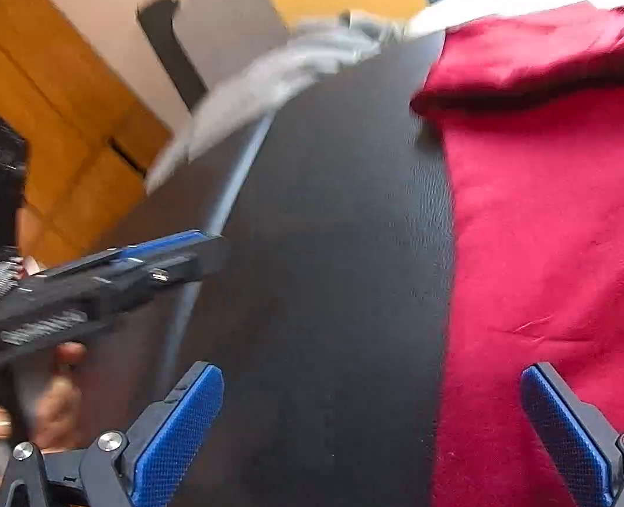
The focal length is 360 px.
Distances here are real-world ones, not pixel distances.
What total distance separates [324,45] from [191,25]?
0.527 metres

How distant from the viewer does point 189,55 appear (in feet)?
3.323

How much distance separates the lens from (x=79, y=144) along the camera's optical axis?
1.140m

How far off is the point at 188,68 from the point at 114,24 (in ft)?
1.710

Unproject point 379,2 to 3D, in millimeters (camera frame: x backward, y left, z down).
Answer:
(-765, -148, -664)

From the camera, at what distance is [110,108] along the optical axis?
1301 millimetres

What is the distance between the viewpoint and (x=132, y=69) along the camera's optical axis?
1302mm

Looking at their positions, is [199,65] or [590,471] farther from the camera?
[199,65]

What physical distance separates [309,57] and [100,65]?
1.200m

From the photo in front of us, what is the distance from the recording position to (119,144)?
1.305 meters

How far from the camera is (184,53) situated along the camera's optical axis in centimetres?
104.6

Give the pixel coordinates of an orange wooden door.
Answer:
[9,83]

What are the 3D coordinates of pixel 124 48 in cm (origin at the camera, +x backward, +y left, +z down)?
(-121.5, 84.9, -86.5)

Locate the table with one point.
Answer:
(335, 227)

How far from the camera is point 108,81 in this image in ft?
4.280

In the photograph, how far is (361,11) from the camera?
31.32 inches

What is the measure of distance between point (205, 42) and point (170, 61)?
0.206m
